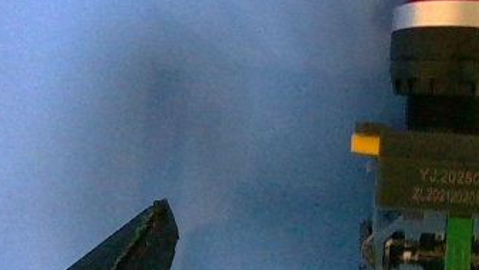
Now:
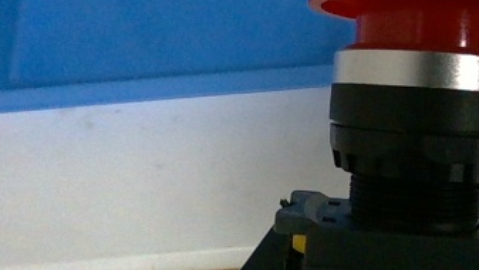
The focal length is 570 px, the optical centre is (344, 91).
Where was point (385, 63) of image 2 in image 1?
moved
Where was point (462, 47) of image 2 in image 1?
moved
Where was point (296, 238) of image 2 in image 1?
on the gripper
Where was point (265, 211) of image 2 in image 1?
out of view
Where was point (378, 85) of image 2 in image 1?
moved
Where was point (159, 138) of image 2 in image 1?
out of view
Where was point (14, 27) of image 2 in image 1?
out of view
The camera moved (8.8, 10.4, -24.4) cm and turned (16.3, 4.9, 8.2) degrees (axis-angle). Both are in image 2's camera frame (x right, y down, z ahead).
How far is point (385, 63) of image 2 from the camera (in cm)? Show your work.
Same point in image 1: it moved, so can't triangulate
Estimated depth ≈ 8.2 cm
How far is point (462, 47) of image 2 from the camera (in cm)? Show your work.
Same point in image 1: it moved, so can't triangulate
Estimated depth ≈ 8.3 cm
